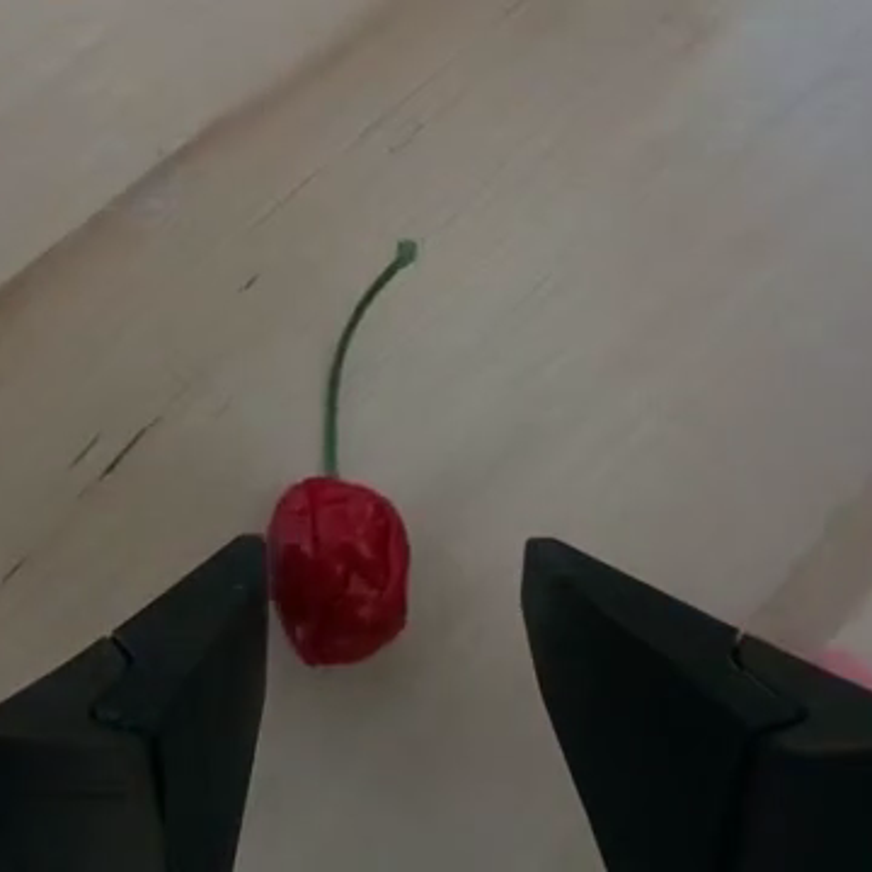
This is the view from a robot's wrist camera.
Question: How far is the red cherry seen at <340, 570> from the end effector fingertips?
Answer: 0.008 meters

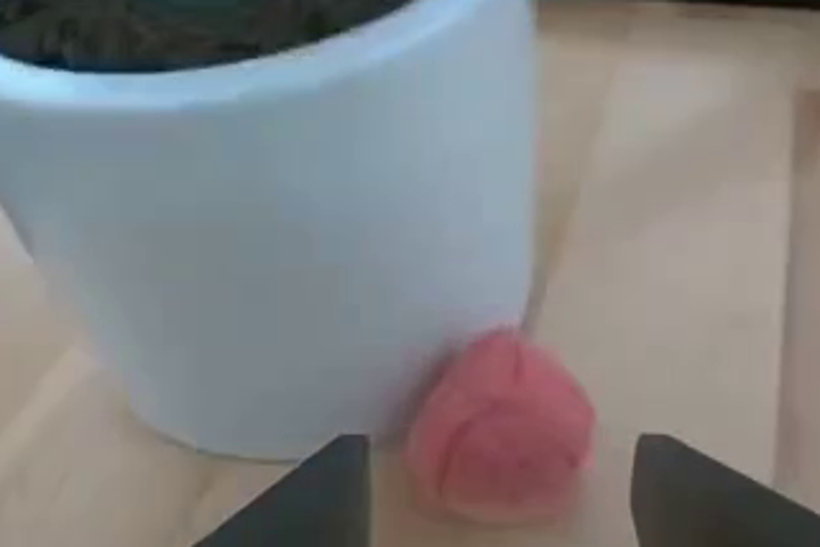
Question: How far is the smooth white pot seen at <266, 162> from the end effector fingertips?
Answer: 0.049 meters

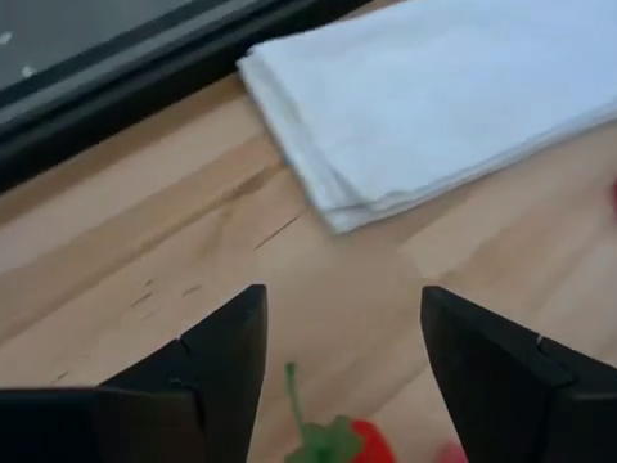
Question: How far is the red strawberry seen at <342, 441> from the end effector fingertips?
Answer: 0.076 meters

